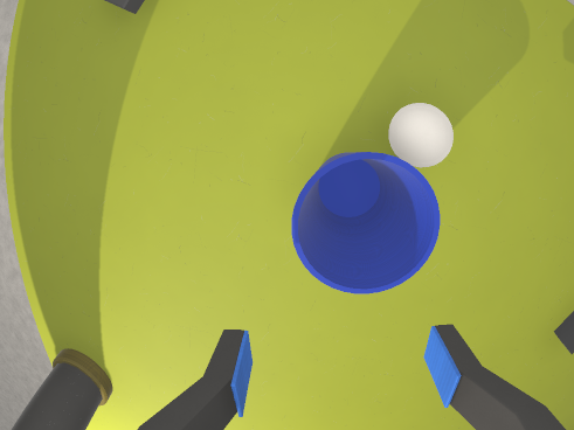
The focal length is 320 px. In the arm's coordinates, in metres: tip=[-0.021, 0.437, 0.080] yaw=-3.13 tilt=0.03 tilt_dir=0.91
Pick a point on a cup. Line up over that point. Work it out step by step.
Cup: at (365, 222)
Where the gripper would land: (330, 244)
Error right in the image ~ 0.023 m
Error up in the image ~ 0.025 m
Image right, in the arm's axes = (cos(yaw), sin(yaw)) = (cos(-3.13), sin(-3.13)) = (-1.000, -0.012)
Image up, in the arm's axes = (-sin(yaw), cos(yaw)) = (0.012, -1.000)
Move = error right * image right + error up * image up = 0.023 * (-1.000, -0.012) + 0.025 * (0.012, -1.000) = (-0.023, -0.025) m
Target = tip + move = (-0.021, 0.437) + (-0.023, -0.025) = (-0.044, 0.412) m
Distance to move = sqrt((-0.023)**2 + (-0.025)**2) = 0.034 m
Already lined up (within 0.02 m)? 0.034 >= 0.02, so no
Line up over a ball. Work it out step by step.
Ball: at (421, 134)
Where the gripper would land: (330, 244)
Error right in the image ~ 0.049 m
Error up in the image ~ 0.088 m
Image right, in the arm's axes = (cos(yaw), sin(yaw)) = (cos(-3.13), sin(-3.13)) = (-1.000, -0.012)
Image up, in the arm's axes = (-sin(yaw), cos(yaw)) = (0.012, -1.000)
Move = error right * image right + error up * image up = 0.049 * (-1.000, -0.012) + 0.088 * (0.012, -1.000) = (-0.048, -0.089) m
Target = tip + move = (-0.021, 0.437) + (-0.048, -0.089) = (-0.069, 0.348) m
Distance to move = sqrt((-0.048)**2 + (-0.089)**2) = 0.101 m
Already lined up (within 0.02 m)? 0.101 >= 0.02, so no
